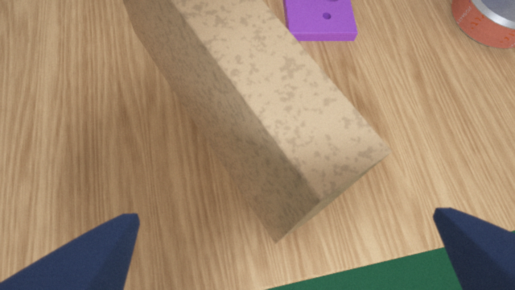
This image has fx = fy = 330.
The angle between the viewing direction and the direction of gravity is 23 degrees.
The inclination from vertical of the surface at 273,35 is 90 degrees.
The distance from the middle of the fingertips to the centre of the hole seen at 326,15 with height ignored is 23.1 cm.
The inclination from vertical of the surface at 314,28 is 88 degrees.
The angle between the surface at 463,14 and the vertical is 0 degrees.
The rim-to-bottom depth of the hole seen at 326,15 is 0.6 cm.
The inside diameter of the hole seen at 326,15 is 0.9 cm.
